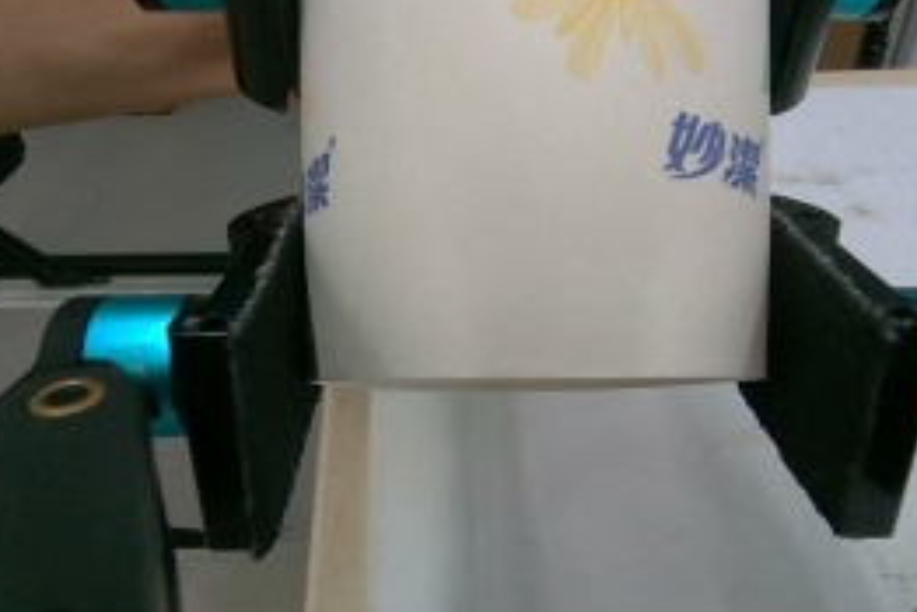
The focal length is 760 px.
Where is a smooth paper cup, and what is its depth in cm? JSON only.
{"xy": [533, 75], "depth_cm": 7.9}
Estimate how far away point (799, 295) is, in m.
0.087
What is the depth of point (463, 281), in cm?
8.0
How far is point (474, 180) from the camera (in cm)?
7.9
